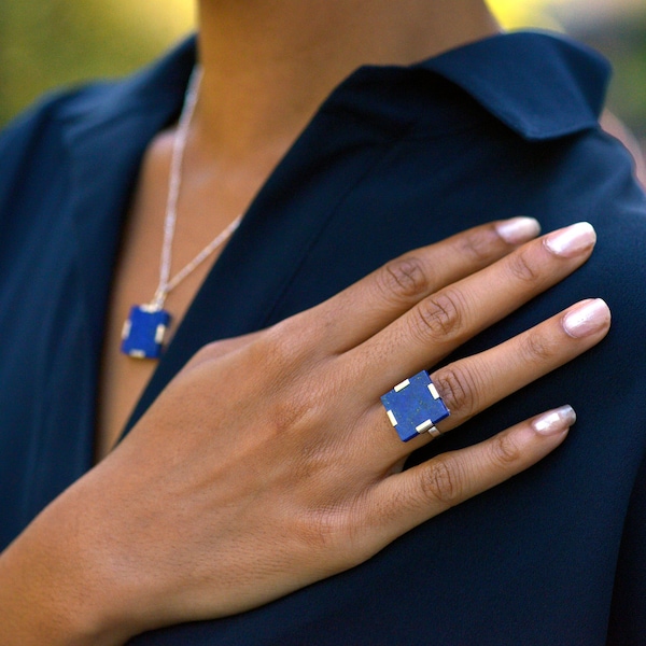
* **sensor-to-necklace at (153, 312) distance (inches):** 18.2
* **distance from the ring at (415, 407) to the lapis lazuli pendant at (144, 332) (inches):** 5.5
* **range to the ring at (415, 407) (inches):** 14.1
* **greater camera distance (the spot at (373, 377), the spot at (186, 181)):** spot at (186, 181)
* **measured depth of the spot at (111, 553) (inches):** 15.3
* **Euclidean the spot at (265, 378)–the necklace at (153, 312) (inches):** 3.7
